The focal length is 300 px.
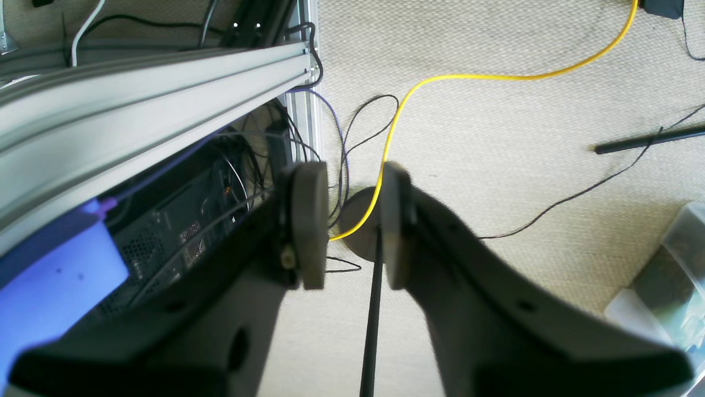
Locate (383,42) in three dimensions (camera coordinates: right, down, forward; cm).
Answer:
(5.9, -30.5, 58.8)

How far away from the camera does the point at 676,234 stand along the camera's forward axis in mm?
674

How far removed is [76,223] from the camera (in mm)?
154

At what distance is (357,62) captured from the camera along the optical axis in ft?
2.005

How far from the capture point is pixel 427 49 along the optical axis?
0.585 metres

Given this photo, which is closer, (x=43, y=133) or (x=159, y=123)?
(x=43, y=133)

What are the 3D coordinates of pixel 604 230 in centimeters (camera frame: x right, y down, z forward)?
(59.8, 7.6, 71.3)

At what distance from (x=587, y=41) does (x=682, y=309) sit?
24.57 inches

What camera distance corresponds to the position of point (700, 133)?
0.579 m

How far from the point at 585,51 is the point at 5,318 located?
790 mm

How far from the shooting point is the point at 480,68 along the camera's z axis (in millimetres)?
589

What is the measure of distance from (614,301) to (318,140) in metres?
0.888

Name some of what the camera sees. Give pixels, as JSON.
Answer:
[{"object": "yellow cable", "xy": [440, 78]}]

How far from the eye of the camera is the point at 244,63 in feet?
1.071

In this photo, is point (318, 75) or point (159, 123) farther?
point (318, 75)

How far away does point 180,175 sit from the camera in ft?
1.933

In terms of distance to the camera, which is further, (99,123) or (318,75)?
(318,75)

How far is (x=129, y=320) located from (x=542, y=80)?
0.714 meters
